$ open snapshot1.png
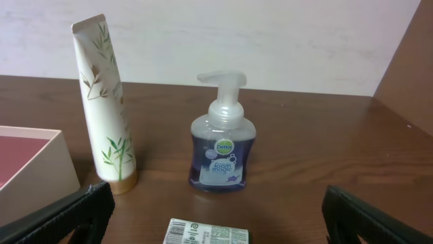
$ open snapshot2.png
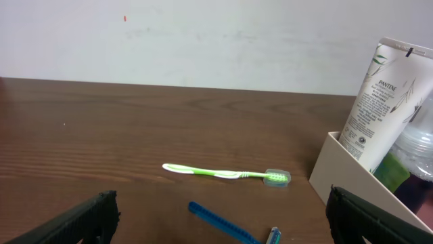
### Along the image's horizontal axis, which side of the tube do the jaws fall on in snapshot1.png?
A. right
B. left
A

